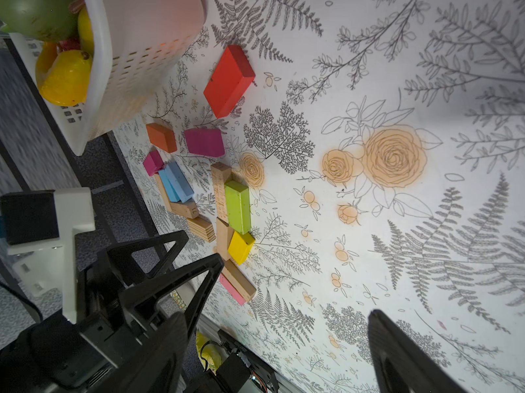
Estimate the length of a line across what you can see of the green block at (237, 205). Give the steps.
True size ≈ 6.5 cm
Opposite edges: (236, 181), (240, 233)
Size in pixels = √((240 - 236)² + (233 - 181)²) = 52 px
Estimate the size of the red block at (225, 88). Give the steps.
True size ≈ 6.2 cm
Opposite edges: (213, 113), (244, 54)
Size in pixels = √((244 - 213)² + (113 - 54)²) = 67 px
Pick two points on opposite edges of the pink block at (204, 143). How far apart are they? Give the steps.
True size ≈ 3.1 cm
Opposite edges: (204, 128), (204, 155)
Size in pixels = 155 - 128 = 27 px
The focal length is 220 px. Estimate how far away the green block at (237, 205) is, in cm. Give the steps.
Depth = focal length · true size / size in pixels = 220 · 6.5 / 52 = 27.5 cm
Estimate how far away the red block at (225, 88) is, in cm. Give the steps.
Depth = focal length · true size / size in pixels = 220 · 6.2 / 67 = 20.4 cm
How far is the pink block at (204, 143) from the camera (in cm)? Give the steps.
Depth = focal length · true size / size in pixels = 220 · 3.1 / 27 = 25.3 cm
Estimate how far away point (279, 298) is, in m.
0.319
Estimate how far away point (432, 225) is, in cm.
15.0
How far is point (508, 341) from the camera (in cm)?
14.7
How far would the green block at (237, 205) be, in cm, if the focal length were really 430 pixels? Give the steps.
Depth = focal length · true size / size in pixels = 430 · 6.5 / 52 = 53.8 cm
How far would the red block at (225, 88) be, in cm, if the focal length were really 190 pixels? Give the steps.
Depth = focal length · true size / size in pixels = 190 · 6.2 / 67 = 17.6 cm
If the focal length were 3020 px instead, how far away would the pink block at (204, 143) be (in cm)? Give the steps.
Depth = focal length · true size / size in pixels = 3020 · 3.1 / 27 = 346.7 cm
